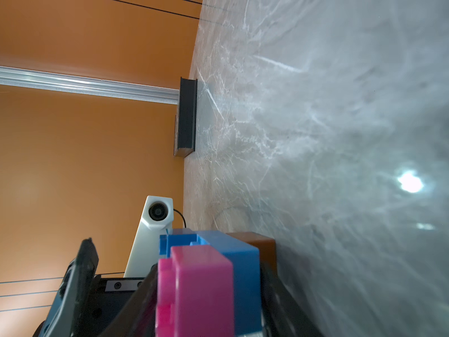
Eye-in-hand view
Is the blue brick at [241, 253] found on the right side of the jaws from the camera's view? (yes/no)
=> Yes.
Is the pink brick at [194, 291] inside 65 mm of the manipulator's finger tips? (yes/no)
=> Yes.
